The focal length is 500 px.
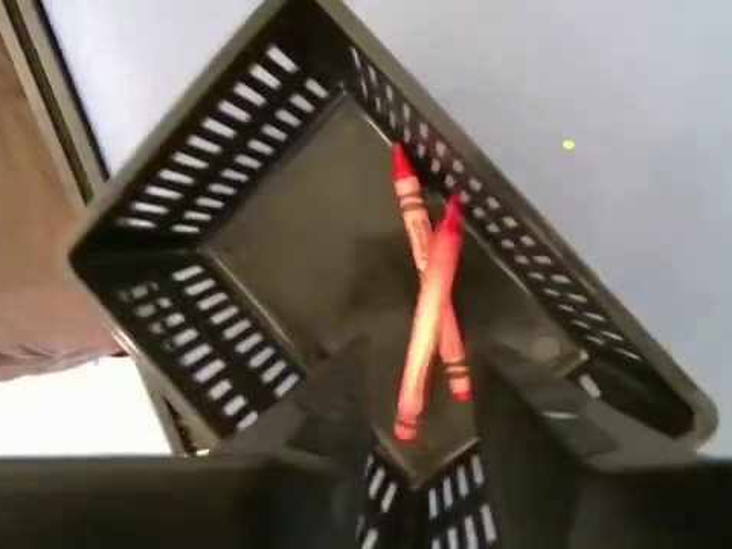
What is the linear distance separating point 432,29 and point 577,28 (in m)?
0.047

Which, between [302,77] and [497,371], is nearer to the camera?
[497,371]

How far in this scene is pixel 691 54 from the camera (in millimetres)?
152

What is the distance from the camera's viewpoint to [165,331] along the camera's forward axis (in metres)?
0.158

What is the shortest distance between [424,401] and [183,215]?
109 mm

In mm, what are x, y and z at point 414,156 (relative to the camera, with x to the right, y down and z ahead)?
(16, -39, 162)

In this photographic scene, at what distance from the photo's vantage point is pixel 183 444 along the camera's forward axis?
21.9 cm

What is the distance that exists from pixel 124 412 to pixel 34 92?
145 millimetres

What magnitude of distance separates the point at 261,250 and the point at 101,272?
5.7cm

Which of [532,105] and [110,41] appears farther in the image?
[110,41]

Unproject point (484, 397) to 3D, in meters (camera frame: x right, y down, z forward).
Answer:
(0.022, 0.023, 0.093)

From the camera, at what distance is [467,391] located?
0.179 metres

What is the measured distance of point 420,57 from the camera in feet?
0.563

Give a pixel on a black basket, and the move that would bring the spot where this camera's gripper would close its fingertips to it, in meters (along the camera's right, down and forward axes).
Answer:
(199, 290), offset (-0.073, -0.012, 0.072)

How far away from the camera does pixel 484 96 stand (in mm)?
169

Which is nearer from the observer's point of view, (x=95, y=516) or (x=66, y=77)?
(x=95, y=516)

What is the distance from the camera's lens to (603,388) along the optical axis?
0.156 m

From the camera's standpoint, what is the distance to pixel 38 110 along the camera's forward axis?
203 millimetres
